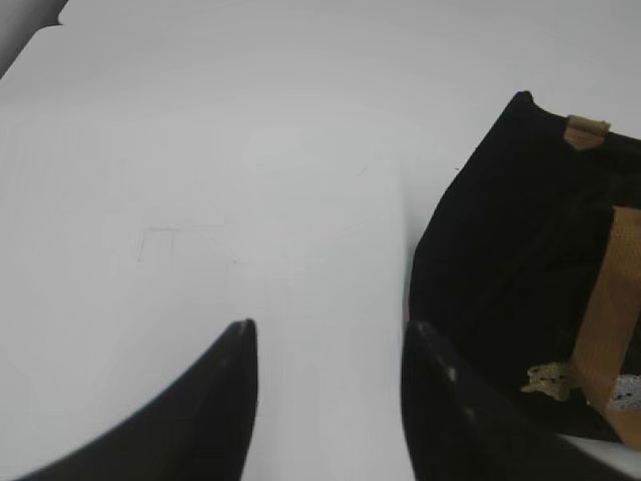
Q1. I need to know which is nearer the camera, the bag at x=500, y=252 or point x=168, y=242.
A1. bag at x=500, y=252

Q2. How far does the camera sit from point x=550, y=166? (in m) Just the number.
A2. 0.295

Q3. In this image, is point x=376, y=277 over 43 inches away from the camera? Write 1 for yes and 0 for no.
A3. 0

